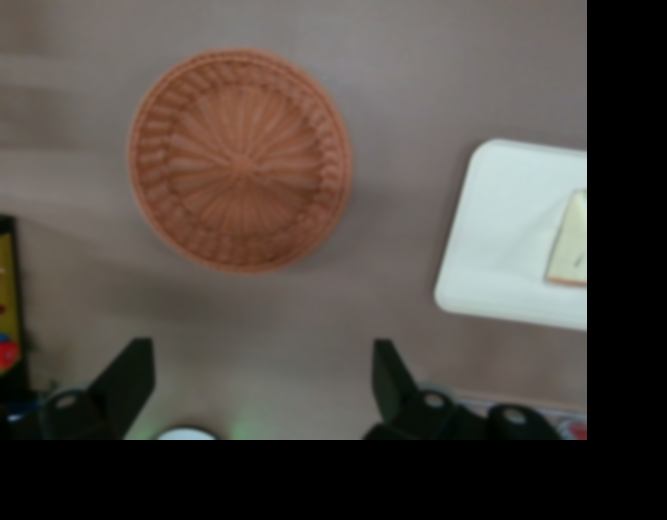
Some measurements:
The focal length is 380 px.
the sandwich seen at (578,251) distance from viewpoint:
0.550 meters.
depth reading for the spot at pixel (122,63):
0.508 meters.
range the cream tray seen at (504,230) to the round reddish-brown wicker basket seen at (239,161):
0.397 meters.
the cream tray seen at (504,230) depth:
0.546 meters.
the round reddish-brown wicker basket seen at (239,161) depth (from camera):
0.527 meters.
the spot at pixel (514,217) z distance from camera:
0.540 meters.
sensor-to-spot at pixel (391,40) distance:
0.485 meters.
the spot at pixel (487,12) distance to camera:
0.471 meters.
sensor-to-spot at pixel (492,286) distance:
0.572 meters.
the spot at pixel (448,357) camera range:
0.614 meters.
